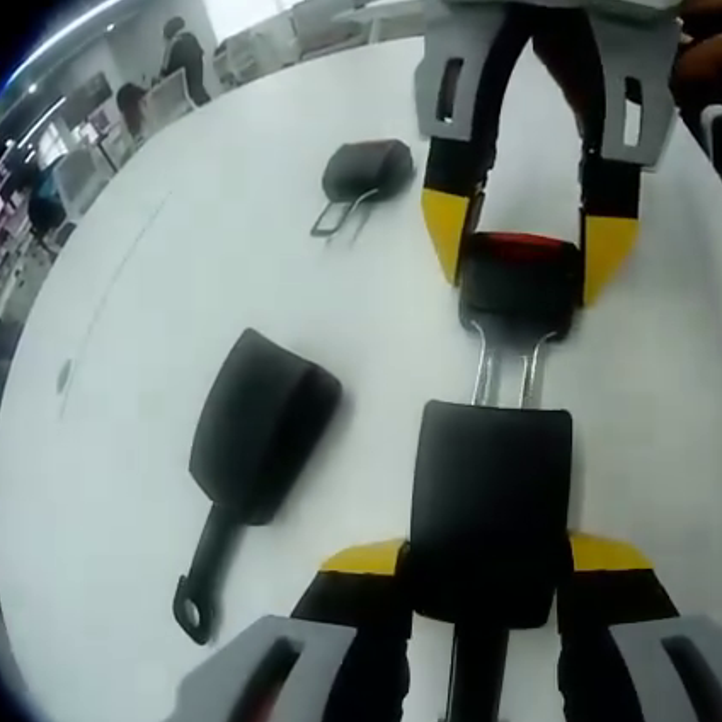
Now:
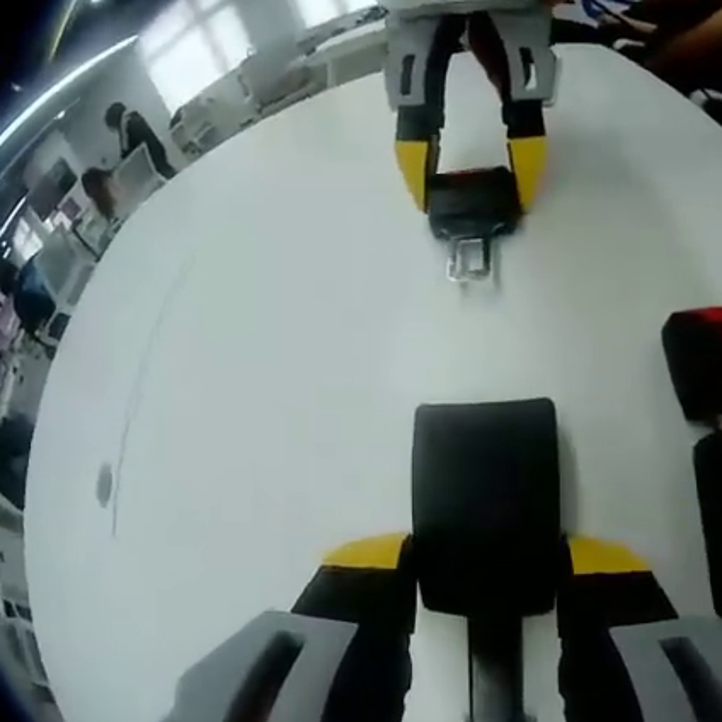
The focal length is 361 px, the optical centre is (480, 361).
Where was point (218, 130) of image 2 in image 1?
[260, 65]
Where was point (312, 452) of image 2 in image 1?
[184, 350]
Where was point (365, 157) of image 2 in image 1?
[322, 119]
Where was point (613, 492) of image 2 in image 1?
[353, 432]
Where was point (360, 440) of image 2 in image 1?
[211, 345]
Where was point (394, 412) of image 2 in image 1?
[236, 329]
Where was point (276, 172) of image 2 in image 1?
[257, 123]
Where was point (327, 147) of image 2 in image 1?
[303, 106]
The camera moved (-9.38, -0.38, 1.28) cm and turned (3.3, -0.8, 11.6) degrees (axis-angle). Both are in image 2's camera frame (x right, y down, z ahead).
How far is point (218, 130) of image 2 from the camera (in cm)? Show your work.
Same point in image 1: (260, 65)
Lens distortion: too large to triangulate
Estimated depth ≈ 204.4 cm
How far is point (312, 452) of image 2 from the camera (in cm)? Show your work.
Same point in image 1: (184, 350)
Lens distortion: too large to triangulate
Estimated depth ≈ 15.0 cm
